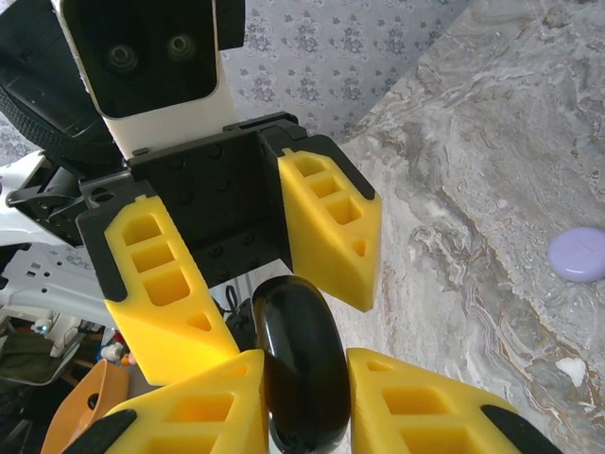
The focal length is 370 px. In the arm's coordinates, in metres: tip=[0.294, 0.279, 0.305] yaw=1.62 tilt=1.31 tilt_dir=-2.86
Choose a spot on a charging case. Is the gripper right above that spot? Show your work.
Charging case: at (302, 369)
Going straight down, the gripper lands at: (307, 367)
Offset right in the image ~ 0.006 m
Offset up in the image ~ -0.005 m
Image right, in the arm's axes = (cos(yaw), sin(yaw)) = (cos(1.62), sin(1.62)) = (-0.049, 0.999)
Image up, in the arm's axes = (-sin(yaw), cos(yaw)) = (-0.999, -0.049)
Move = offset right * image right + offset up * image up = 0.006 * (-0.049, 0.999) + (-0.005) * (-0.999, -0.049) = (0.005, 0.006) m
Goal = tip + move = (0.294, 0.279) + (0.005, 0.006) = (0.299, 0.285) m
Length of the move = sqrt(0.005**2 + 0.006**2) = 0.008 m
Lined up (within 0.02 m)? 0.008 < 0.02, so yes
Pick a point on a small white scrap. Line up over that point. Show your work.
Small white scrap: at (570, 369)
Going straight down, the gripper lands at: (307, 367)
Offset right in the image ~ 0.030 m
Offset up in the image ~ 0.082 m
Image right, in the arm's axes = (cos(yaw), sin(yaw)) = (cos(1.62), sin(1.62)) = (-0.049, 0.999)
Image up, in the arm's axes = (-sin(yaw), cos(yaw)) = (-0.999, -0.049)
Move = offset right * image right + offset up * image up = 0.030 * (-0.049, 0.999) + 0.082 * (-0.999, -0.049) = (-0.083, 0.026) m
Goal = tip + move = (0.294, 0.279) + (-0.083, 0.026) = (0.211, 0.305) m
Length of the move = sqrt((-0.083)**2 + 0.026**2) = 0.087 m
Lined up to begin with (within 0.02 m)? 0.087 >= 0.02, so no
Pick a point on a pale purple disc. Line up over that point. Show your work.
Pale purple disc: at (579, 253)
Going straight down, the gripper lands at: (307, 367)
Offset right in the image ~ 0.080 m
Offset up in the image ~ 0.158 m
Image right, in the arm's axes = (cos(yaw), sin(yaw)) = (cos(1.62), sin(1.62)) = (-0.049, 0.999)
Image up, in the arm's axes = (-sin(yaw), cos(yaw)) = (-0.999, -0.049)
Move = offset right * image right + offset up * image up = 0.080 * (-0.049, 0.999) + 0.158 * (-0.999, -0.049) = (-0.162, 0.072) m
Goal = tip + move = (0.294, 0.279) + (-0.162, 0.072) = (0.132, 0.351) m
Length of the move = sqrt((-0.162)**2 + 0.072**2) = 0.177 m
Lined up to begin with (within 0.02 m)? 0.177 >= 0.02, so no
